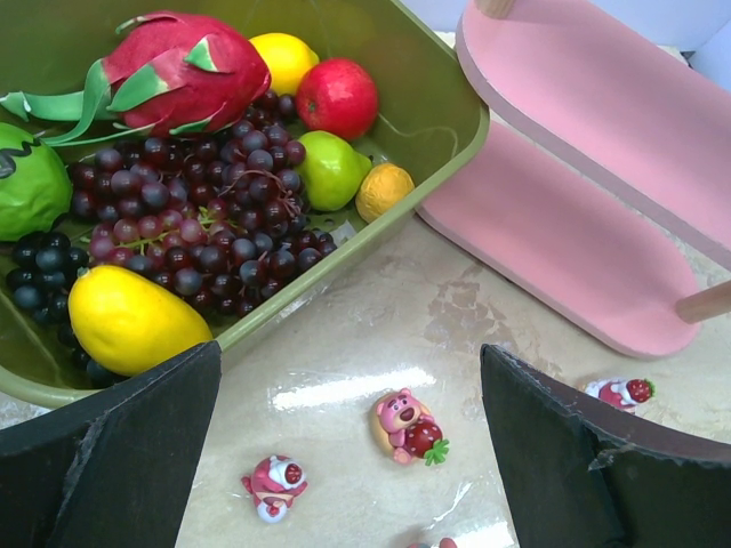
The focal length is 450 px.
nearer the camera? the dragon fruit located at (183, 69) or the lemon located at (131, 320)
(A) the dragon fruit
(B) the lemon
B
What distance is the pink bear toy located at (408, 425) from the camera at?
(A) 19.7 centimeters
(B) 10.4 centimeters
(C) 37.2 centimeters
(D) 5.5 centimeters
C
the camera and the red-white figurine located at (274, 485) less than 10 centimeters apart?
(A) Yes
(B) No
B
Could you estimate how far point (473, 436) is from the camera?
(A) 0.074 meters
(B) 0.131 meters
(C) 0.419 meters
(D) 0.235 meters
C
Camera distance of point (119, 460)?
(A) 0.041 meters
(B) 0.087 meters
B
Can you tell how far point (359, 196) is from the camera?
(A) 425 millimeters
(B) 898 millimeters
A
